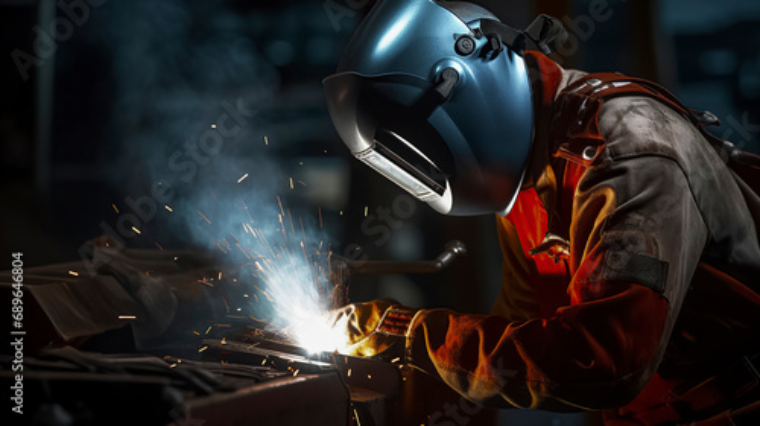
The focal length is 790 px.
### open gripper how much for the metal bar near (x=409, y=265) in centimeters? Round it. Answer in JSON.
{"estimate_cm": 2}

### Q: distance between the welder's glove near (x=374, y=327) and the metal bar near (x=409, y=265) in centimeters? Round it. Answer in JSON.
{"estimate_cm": 39}

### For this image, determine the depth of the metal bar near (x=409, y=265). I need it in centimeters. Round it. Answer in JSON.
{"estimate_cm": 134}

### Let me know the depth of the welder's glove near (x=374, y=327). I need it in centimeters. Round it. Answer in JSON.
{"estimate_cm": 96}

